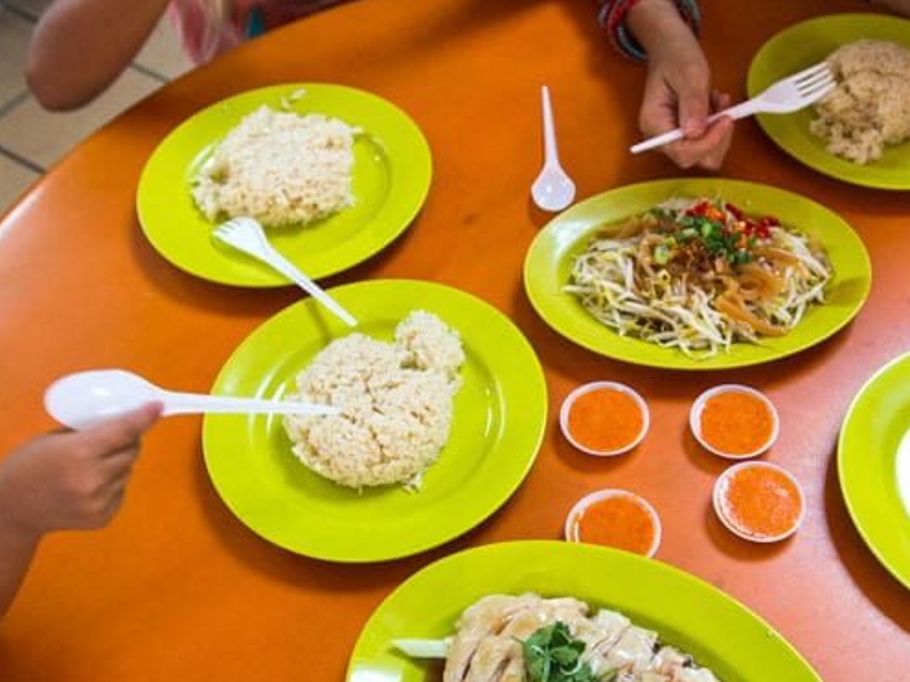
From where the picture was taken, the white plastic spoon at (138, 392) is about 68.6 cm away.
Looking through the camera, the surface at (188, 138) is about 93.6 cm away.
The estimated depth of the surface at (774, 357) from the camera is 80.3 cm.
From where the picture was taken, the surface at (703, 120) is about 90.3 cm away.
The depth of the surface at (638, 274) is 85.4 cm.
